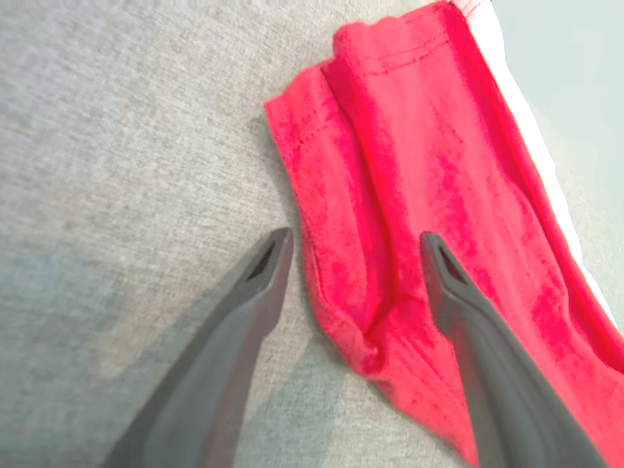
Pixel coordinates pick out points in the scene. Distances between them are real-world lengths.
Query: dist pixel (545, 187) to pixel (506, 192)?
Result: 2.6 cm
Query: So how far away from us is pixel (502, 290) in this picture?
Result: 12.8 cm
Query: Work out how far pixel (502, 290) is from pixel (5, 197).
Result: 16.2 cm
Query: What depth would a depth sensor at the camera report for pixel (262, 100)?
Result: 10.8 cm
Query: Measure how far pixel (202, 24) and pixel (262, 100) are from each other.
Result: 2.9 cm
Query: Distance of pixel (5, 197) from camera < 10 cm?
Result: yes
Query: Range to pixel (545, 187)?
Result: 15.6 cm
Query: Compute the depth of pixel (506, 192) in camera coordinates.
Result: 15.2 cm
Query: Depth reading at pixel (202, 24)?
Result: 10.1 cm
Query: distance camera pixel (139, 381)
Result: 8.1 cm
